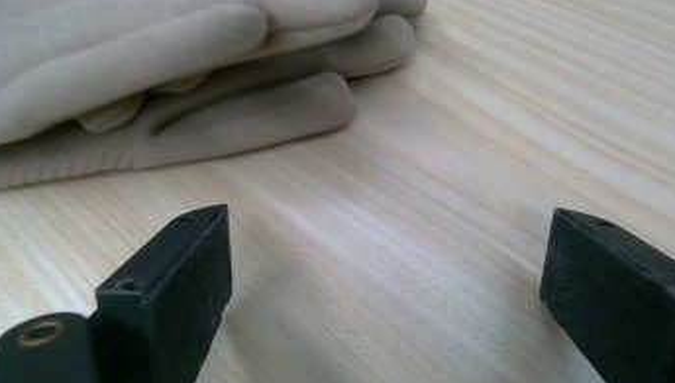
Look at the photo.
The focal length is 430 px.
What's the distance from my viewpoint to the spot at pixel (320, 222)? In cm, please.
I'd say 11.9cm.
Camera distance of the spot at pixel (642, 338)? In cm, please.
Depth: 6.5cm.
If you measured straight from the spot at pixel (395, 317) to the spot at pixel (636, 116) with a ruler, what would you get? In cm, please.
That's roughly 9.9cm.
